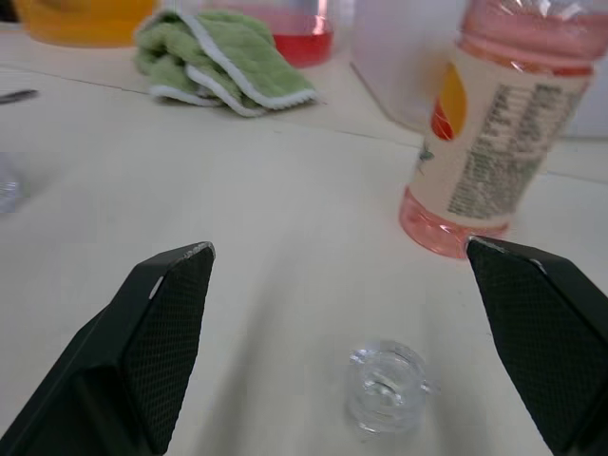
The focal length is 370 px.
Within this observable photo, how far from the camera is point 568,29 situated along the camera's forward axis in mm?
134

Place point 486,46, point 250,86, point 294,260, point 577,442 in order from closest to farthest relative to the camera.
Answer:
point 577,442
point 486,46
point 294,260
point 250,86

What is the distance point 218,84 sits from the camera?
30.0 cm

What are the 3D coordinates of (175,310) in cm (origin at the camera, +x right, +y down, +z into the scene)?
(-2.6, 1.8, 7.4)

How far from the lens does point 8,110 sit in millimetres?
298

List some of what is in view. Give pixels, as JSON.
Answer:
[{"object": "small clear glass stopper", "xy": [389, 389]}]

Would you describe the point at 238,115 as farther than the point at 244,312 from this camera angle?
Yes

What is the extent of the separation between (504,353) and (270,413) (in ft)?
0.284

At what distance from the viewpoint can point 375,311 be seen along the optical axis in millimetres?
175

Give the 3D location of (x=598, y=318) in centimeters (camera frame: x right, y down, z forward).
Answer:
(4.9, 1.6, 6.0)

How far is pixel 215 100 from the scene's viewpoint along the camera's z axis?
1.094 ft

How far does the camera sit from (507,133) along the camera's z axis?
15.7 cm

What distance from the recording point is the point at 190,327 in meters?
0.083

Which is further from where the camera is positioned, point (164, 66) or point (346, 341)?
point (164, 66)

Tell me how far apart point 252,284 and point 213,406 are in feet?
0.198

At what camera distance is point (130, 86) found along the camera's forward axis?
0.358 m

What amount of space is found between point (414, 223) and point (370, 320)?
0.232ft

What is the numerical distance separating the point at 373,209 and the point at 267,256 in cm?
8.2
